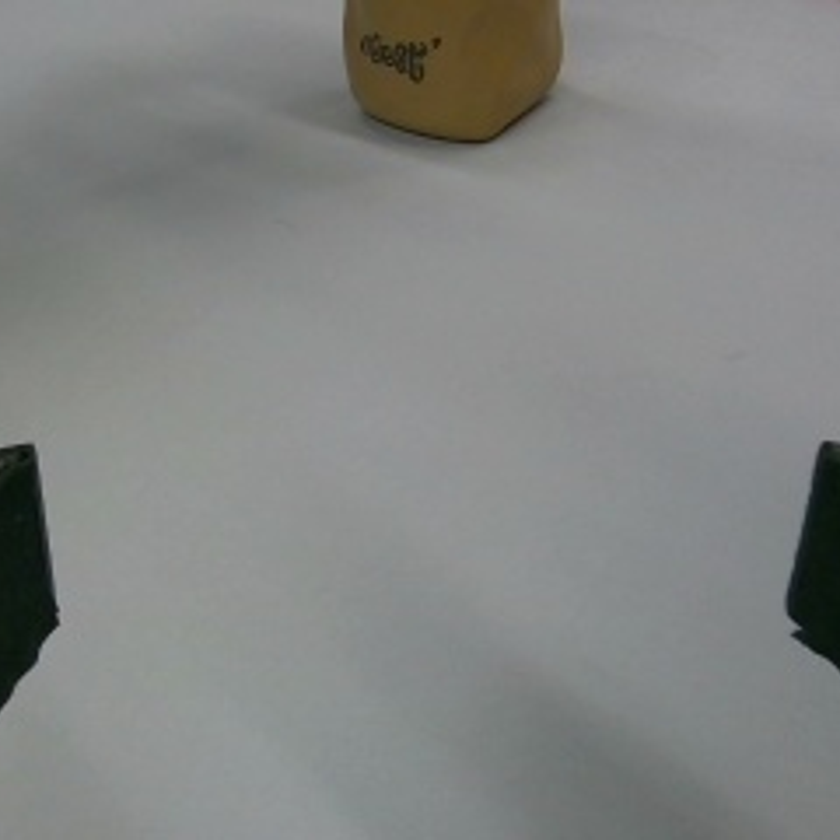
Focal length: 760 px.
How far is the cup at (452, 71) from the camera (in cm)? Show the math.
True span ≈ 8.0 cm
Edge pixels: (348, 71), (558, 71)
Apparent span = 558 - 348 = 210 px
Depth = focal length × true span / apparent span = 760 × 8.0 / 210 = 29.0 cm
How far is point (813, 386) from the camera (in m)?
0.183
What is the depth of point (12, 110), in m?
0.385
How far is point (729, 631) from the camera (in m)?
0.145
